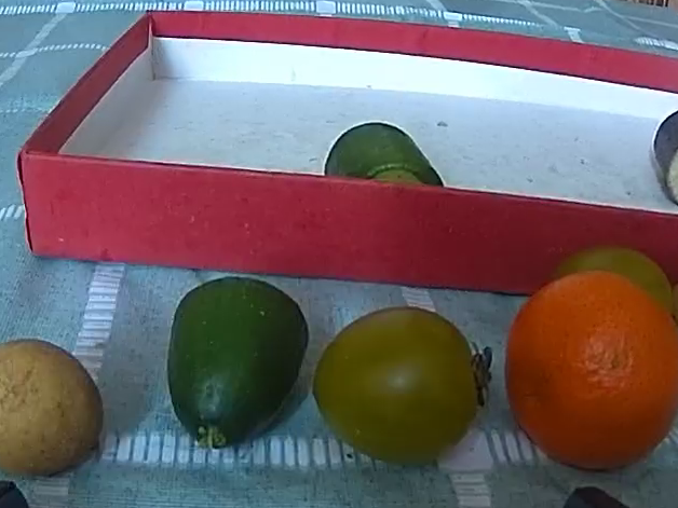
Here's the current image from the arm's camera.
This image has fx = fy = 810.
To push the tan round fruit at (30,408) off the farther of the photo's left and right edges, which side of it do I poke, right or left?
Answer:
left
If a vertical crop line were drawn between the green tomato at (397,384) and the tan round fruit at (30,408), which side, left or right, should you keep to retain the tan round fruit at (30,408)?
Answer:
left
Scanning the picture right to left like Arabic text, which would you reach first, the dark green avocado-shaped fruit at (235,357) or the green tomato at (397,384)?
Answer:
the green tomato
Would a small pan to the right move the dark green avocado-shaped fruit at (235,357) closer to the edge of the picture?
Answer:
yes
